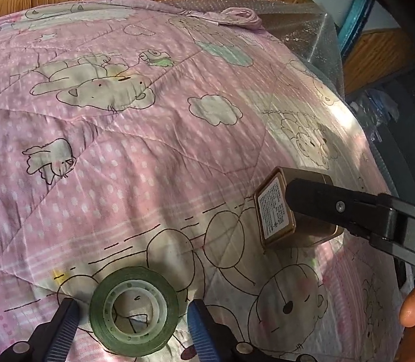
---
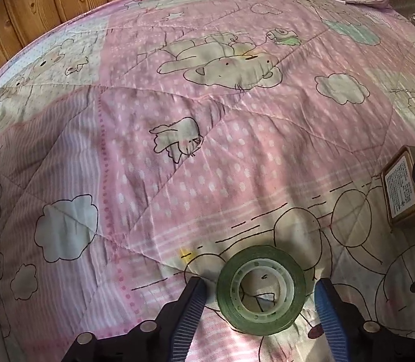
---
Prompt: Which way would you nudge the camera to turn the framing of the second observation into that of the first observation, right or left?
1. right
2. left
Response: 1.

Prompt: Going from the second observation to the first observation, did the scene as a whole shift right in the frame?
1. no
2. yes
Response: 1.

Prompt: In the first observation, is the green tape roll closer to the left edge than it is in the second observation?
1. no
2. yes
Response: 2.

